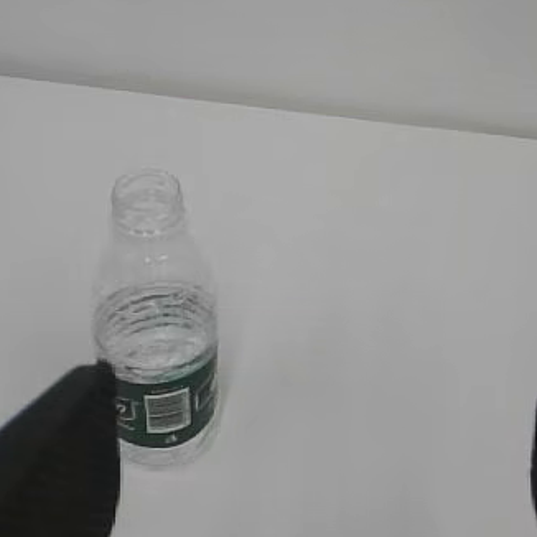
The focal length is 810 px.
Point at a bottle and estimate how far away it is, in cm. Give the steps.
Location: (158, 325)
Edge pixels: (92, 320), (217, 313)
Apparent size = √((217 − 92)² + (320 − 313)²) = 125 px
Actual size ≈ 5.8 cm
Depth = focal length × actual size ÷ apparent size = 810 × 5.8 ÷ 125 = 37.6 cm
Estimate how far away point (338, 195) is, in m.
0.620
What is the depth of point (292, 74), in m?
0.702
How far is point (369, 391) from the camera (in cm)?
48.4
